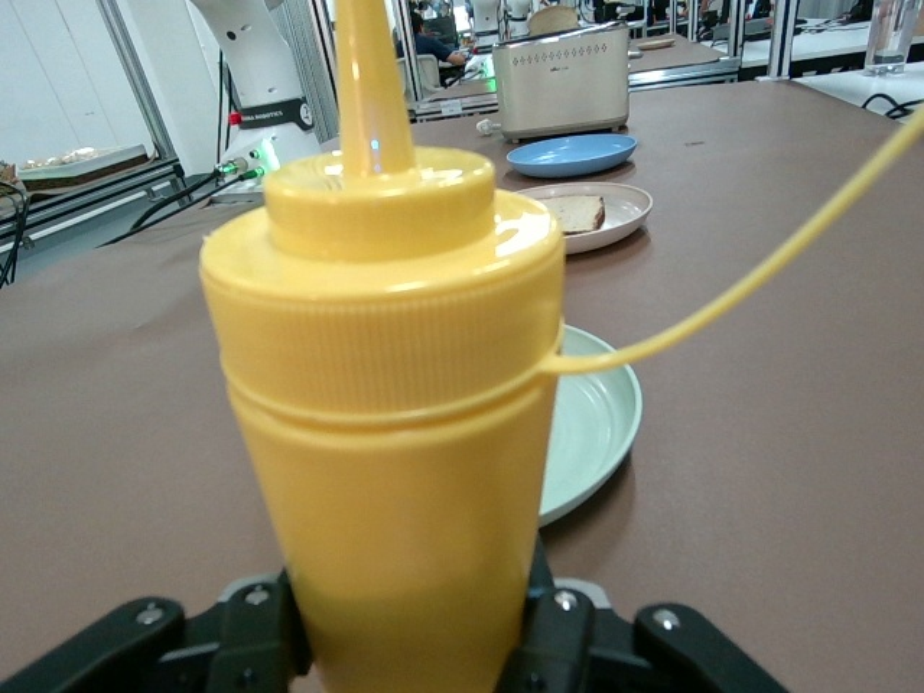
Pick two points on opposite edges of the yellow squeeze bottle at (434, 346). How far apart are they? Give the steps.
Actual size ~ 5.0 cm
Edges: (220, 346), (556, 346)
Size in the image = 556 - 220 = 336 px
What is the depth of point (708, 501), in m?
0.252
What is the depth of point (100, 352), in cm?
50.7
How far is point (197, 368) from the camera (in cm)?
44.7
